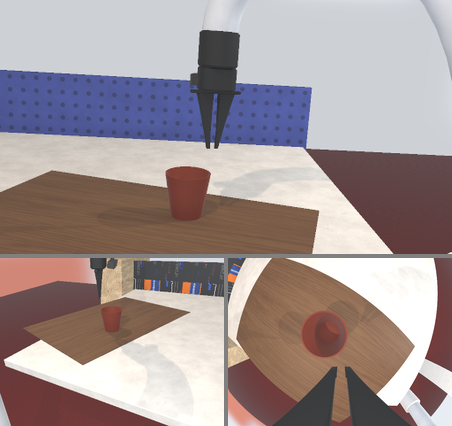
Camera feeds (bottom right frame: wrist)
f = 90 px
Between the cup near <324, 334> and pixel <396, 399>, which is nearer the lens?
The cup near <324, 334> is closer to the camera.
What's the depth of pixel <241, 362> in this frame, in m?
The depth is 1.372 m.
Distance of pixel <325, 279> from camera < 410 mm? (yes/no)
Yes.
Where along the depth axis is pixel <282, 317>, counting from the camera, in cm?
Around 25.3 cm.
